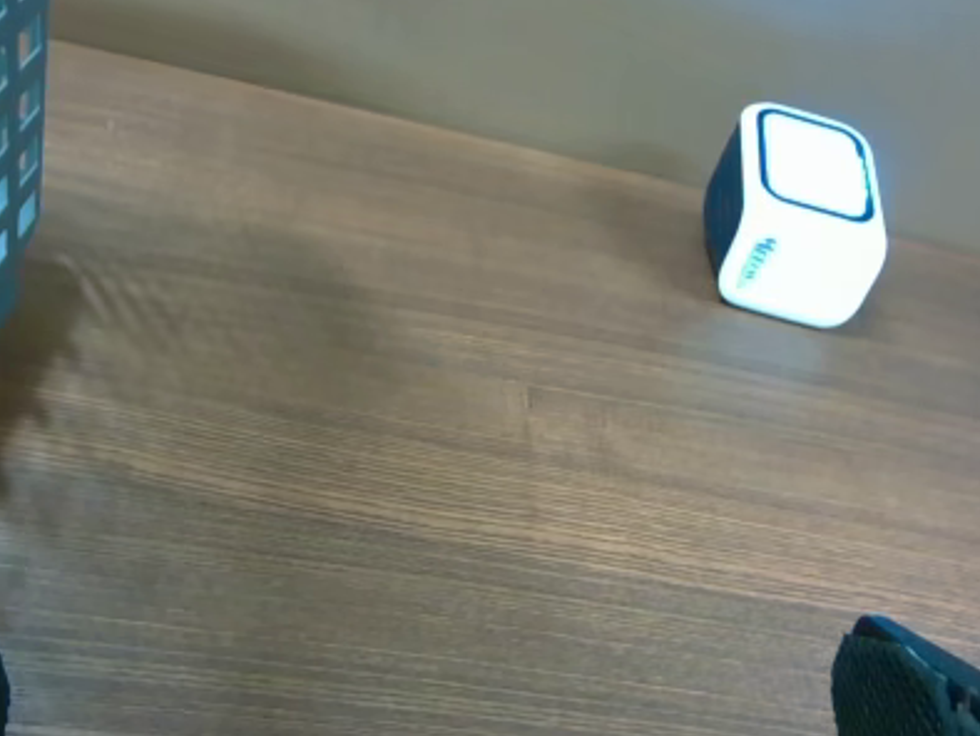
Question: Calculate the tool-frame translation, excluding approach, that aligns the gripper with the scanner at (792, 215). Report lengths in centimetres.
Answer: 20.9 cm right; 4.5 cm down

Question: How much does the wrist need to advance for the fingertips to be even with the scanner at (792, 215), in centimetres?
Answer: 38.3 cm

